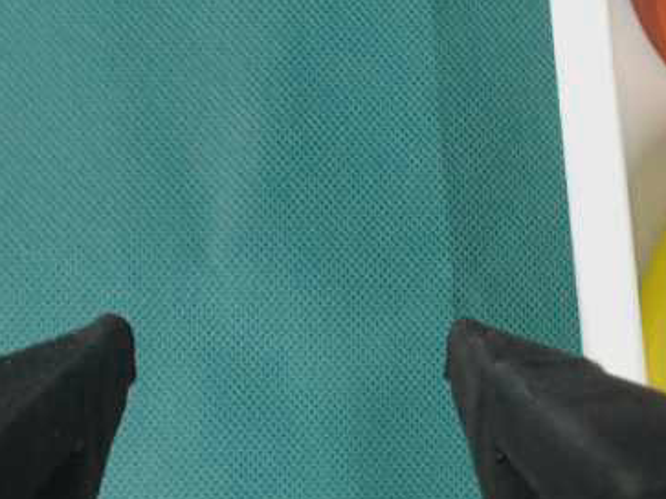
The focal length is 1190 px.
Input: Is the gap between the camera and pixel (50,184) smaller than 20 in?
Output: yes
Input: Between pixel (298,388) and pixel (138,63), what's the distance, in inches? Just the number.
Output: 2.8
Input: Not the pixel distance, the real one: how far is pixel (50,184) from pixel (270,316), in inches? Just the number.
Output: 2.0
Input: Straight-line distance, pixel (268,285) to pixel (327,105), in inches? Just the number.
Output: 1.5
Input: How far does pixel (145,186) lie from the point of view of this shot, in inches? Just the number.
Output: 9.3
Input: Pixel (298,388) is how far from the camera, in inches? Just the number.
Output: 9.2
